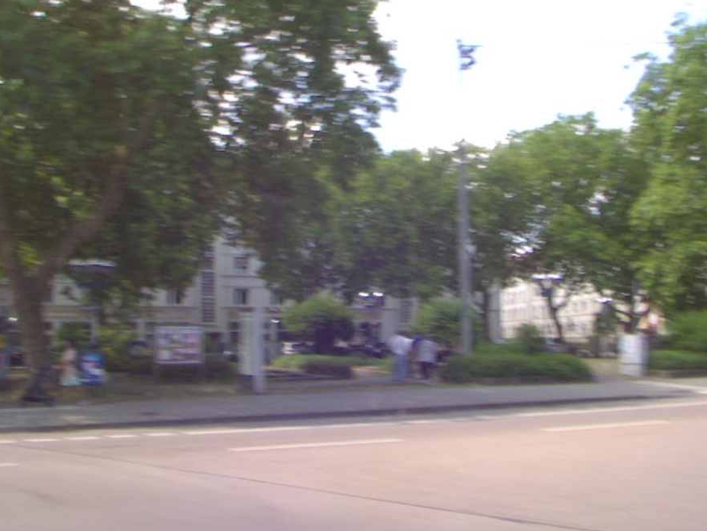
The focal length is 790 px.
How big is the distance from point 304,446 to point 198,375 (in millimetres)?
16140

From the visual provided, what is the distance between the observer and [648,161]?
59.7m

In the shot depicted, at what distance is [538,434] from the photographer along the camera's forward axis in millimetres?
13287

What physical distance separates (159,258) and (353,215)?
71.6ft

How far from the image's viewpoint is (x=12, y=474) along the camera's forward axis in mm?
9020

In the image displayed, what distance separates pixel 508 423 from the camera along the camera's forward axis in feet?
51.3

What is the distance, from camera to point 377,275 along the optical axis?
5171 cm

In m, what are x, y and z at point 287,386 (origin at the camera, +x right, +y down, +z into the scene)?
(-2.14, 3.78, 25.40)

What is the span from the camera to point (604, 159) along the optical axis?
5688 cm

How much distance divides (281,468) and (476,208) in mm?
49989

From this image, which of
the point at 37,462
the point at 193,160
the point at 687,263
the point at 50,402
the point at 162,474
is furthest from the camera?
the point at 687,263

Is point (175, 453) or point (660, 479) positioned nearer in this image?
point (660, 479)

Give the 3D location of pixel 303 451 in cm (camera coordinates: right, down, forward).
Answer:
(-71, 253, 1105)

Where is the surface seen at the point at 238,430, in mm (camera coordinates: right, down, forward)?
(-2141, 2948, 14528)

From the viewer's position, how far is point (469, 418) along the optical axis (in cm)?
1695

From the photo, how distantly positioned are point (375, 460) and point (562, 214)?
54.1m

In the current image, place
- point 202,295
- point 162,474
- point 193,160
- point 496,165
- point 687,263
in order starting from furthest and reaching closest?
1. point 202,295
2. point 496,165
3. point 687,263
4. point 193,160
5. point 162,474

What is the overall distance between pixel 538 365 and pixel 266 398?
10.6m

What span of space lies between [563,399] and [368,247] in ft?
112

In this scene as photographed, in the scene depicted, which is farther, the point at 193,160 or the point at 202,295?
the point at 202,295

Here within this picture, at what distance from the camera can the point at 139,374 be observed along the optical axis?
30584 mm

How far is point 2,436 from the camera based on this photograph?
13659 mm

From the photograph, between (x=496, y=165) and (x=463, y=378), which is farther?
(x=496, y=165)
